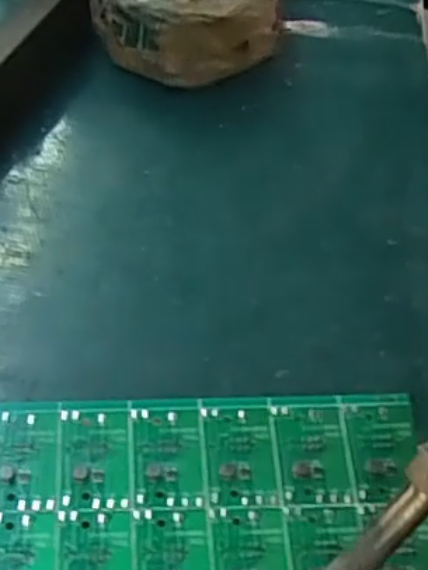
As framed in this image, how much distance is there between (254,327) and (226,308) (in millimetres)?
12

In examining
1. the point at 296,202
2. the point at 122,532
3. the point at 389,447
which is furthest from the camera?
the point at 296,202

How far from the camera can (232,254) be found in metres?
0.299

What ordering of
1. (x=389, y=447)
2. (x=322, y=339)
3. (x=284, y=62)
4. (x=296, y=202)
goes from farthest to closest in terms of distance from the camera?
(x=284, y=62), (x=296, y=202), (x=322, y=339), (x=389, y=447)

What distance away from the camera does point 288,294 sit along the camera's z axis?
0.964 feet

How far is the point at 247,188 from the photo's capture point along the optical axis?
1.036 feet

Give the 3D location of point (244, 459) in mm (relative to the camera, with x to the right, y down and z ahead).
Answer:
(9, 51, 231)

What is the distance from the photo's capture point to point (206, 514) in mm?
221

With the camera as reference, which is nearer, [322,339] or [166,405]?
[166,405]

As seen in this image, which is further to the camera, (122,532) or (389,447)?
(389,447)

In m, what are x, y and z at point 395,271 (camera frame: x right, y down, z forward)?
(0.067, -0.005, 0.301)

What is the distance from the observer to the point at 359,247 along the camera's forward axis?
0.307 metres

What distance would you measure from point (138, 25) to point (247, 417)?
0.577 feet

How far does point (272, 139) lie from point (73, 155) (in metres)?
0.083

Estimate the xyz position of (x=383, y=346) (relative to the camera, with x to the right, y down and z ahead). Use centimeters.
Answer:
(5.9, 2.1, 28.3)

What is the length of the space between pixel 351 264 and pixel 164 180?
0.080 meters

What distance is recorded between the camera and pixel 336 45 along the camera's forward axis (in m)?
0.363

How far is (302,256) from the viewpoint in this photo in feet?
0.995

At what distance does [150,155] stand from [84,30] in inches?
2.65

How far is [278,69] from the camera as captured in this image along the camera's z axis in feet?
1.157

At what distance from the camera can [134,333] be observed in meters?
0.275

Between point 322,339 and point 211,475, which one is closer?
point 211,475

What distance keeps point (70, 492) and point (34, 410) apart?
2.8cm
